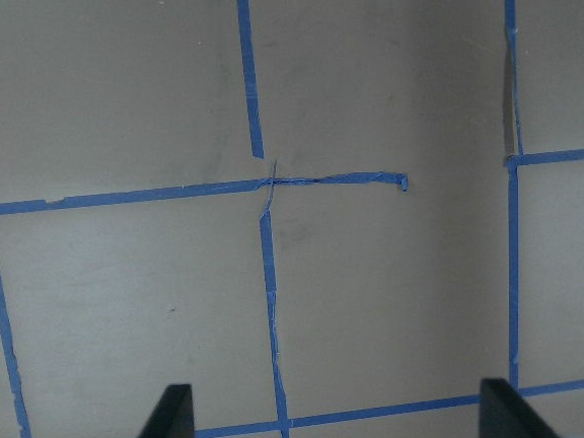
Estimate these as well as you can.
What distance separates the spot at pixel 129,151 from the camera? Tell me briefly.
41.2 cm.
I'd like the distance from the camera to the spot at pixel 357,299. Tell me briefly.
Maybe 44.9 cm.
For this image, determine the depth of the spot at pixel 254,45. Tell me briefly.
About 40.5 cm.
